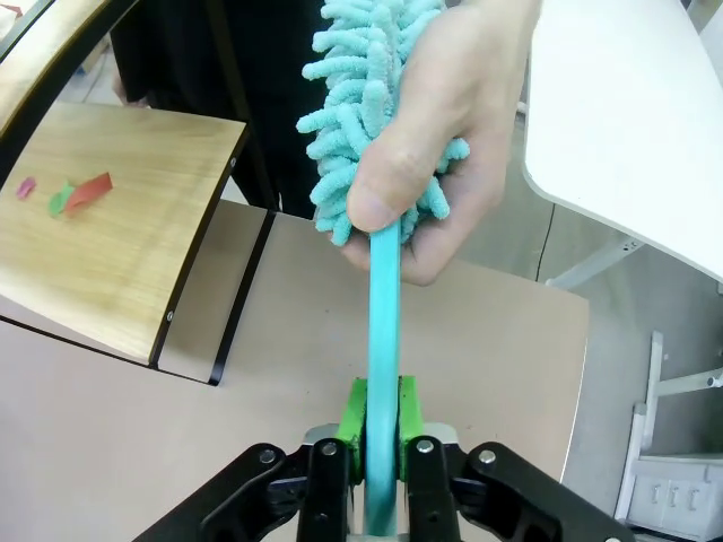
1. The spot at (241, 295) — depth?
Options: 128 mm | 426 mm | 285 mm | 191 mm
426 mm
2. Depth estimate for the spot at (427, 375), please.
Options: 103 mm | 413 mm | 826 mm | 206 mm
413 mm
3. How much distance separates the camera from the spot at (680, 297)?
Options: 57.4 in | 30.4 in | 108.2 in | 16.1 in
57.4 in
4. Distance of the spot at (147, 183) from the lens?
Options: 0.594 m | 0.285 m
0.285 m
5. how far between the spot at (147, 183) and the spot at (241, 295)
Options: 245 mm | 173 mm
173 mm
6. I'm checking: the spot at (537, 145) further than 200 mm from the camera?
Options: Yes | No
Yes
